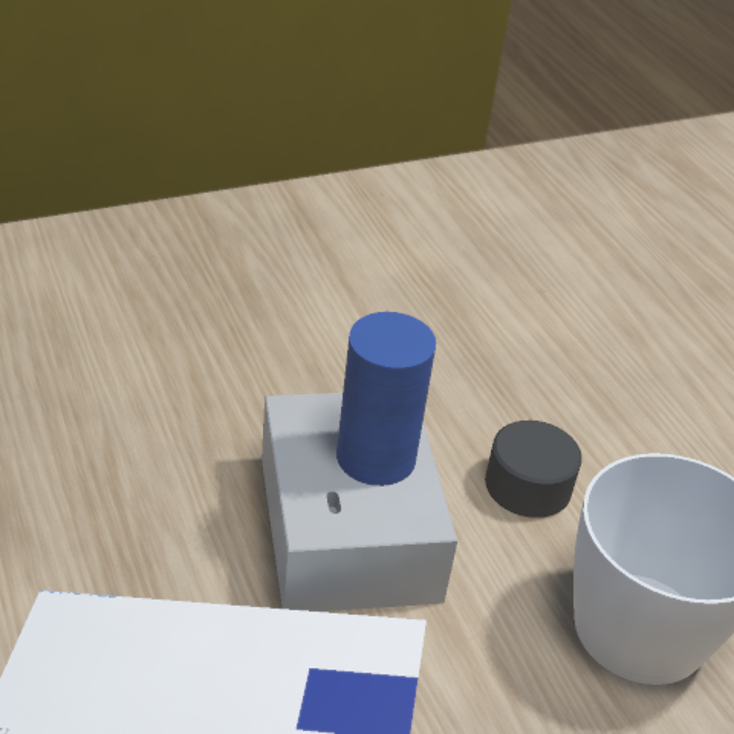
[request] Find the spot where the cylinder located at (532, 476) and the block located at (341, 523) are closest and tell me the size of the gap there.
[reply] 2.7cm.
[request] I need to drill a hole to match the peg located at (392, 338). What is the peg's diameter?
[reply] 2.7cm.
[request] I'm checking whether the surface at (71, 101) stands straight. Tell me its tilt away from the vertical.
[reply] 0 degrees.
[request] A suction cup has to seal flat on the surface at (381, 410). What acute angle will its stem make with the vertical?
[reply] 90 degrees.
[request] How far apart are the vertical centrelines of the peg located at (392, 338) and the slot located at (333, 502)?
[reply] 2.6cm.
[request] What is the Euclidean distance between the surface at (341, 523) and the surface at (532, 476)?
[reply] 7.9cm.
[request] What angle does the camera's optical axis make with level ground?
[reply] 41 degrees.
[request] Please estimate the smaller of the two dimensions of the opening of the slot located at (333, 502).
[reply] 0.4cm.
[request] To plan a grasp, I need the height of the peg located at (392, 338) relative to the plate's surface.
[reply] 5.2cm.
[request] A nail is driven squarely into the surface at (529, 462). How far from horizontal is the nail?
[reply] 90 degrees.
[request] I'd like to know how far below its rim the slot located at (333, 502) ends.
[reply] 0.7cm.
